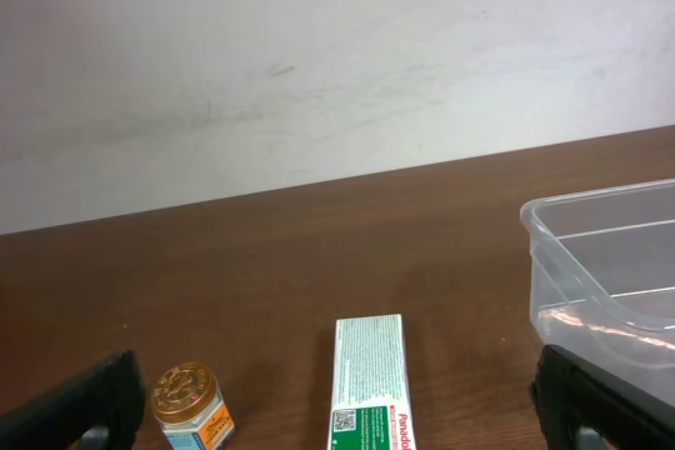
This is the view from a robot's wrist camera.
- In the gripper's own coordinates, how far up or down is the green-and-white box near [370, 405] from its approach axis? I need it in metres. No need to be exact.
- down 0.14 m
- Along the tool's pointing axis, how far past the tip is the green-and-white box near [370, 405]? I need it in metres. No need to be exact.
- 0.10 m
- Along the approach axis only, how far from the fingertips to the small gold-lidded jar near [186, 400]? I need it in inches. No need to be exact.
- 4 in
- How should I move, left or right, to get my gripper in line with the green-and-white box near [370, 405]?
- right
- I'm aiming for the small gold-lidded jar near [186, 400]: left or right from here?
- left
